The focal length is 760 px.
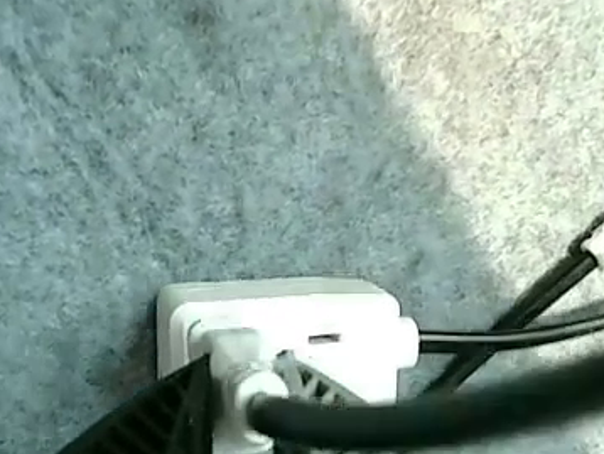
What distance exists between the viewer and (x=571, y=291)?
0.577 feet

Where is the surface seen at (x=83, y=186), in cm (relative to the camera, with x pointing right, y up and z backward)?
(-4.0, 0.7, -14.0)

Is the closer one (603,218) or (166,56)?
(166,56)

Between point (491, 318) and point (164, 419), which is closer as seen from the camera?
point (164, 419)

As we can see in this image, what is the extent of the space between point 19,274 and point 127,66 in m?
0.043

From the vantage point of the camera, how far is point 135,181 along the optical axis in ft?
0.467

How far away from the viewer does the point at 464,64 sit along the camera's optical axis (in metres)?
0.156

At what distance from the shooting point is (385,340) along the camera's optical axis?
14.9cm

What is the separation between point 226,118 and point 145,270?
33mm

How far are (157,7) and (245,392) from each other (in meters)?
0.070

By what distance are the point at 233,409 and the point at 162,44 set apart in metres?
0.067

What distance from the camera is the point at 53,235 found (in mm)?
141

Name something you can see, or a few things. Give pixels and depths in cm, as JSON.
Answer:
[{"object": "white outlet socket", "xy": [311, 316], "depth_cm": 14.3}]

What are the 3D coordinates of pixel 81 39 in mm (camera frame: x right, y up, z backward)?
(-38, 33, -134)

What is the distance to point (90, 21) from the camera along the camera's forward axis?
0.133 meters

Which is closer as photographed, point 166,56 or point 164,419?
point 164,419

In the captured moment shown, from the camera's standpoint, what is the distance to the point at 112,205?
0.467 feet

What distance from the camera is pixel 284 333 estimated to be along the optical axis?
14.2 cm
